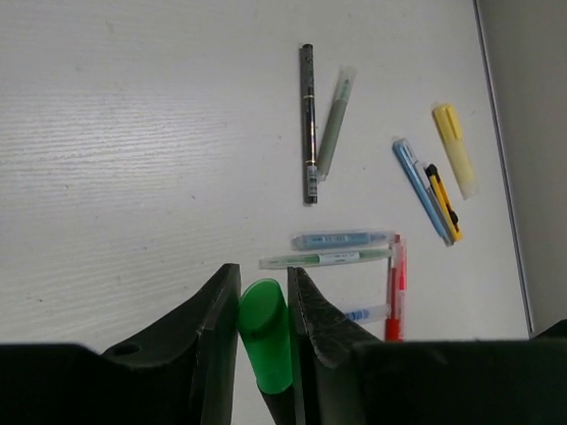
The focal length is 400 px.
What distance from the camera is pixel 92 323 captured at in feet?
0.77

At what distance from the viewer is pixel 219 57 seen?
0.31m

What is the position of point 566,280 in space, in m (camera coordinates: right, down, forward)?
(0.422, 0.102, 0.590)

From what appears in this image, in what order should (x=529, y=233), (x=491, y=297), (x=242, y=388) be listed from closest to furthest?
(x=242, y=388)
(x=491, y=297)
(x=529, y=233)

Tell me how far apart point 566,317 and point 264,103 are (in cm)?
57.2

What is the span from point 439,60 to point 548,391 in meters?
0.53

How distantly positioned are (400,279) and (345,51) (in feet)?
0.76

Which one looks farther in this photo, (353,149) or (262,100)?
(353,149)

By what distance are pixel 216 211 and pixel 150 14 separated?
14.4 centimetres

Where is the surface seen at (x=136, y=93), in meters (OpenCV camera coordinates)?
(-0.098, -0.079, 0.267)

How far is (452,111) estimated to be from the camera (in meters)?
0.47

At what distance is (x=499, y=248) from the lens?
535 millimetres

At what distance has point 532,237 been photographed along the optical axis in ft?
2.03

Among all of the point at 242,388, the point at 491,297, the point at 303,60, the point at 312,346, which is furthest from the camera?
the point at 491,297

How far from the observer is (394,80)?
1.431 feet

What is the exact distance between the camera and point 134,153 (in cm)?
26.1

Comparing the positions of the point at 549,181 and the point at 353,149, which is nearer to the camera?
the point at 353,149

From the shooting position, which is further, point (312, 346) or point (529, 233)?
point (529, 233)

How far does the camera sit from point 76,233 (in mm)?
235

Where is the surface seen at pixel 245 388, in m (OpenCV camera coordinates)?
(-0.028, 0.130, 0.289)

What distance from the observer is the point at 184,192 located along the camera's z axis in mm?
278

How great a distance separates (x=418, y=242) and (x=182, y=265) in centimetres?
26.8

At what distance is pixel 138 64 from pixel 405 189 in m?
0.29
